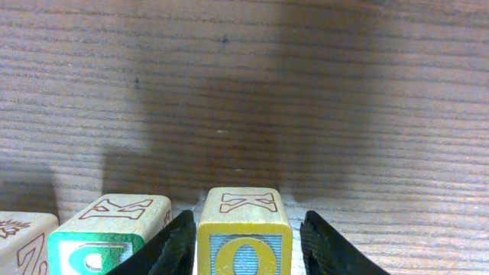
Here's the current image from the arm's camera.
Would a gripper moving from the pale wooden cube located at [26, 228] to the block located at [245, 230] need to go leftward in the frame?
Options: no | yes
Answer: no
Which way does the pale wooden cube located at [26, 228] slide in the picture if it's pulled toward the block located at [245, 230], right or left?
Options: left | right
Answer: right
